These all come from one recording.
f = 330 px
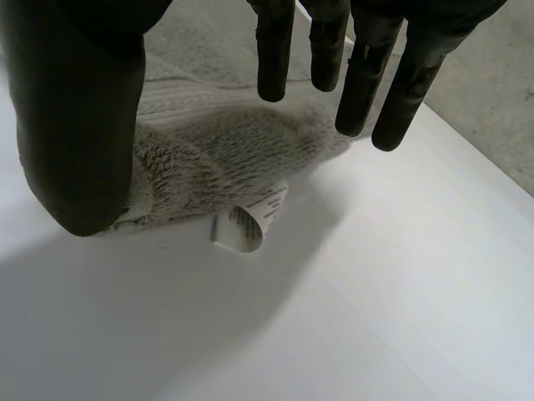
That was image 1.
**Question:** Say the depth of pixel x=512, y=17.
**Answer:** Approx. 19.2 inches

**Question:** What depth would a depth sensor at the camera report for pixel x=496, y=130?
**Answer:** Approx. 21.4 inches

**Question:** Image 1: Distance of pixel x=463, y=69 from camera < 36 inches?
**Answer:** Yes

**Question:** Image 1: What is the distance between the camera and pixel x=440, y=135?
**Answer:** Approx. 20.6 inches

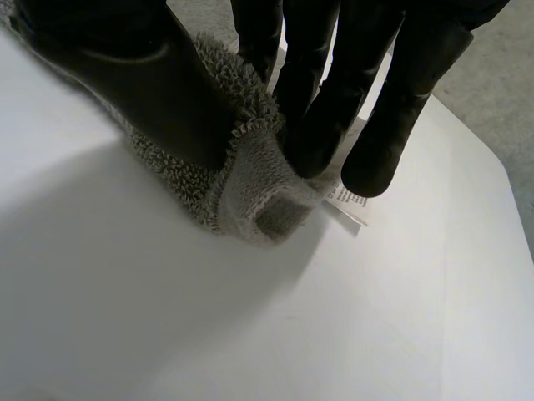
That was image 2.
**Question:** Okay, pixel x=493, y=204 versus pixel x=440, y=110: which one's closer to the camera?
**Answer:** Pixel x=493, y=204

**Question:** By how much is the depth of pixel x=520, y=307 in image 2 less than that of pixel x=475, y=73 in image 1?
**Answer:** 10.4 inches

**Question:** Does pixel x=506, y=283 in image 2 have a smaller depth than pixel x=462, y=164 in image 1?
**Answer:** Yes

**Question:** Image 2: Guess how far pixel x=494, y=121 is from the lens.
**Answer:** Approx. 21.9 inches

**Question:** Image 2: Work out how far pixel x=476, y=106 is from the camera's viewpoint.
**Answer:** Approx. 22.0 inches

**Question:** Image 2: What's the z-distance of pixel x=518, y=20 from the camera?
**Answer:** Approx. 19.1 inches

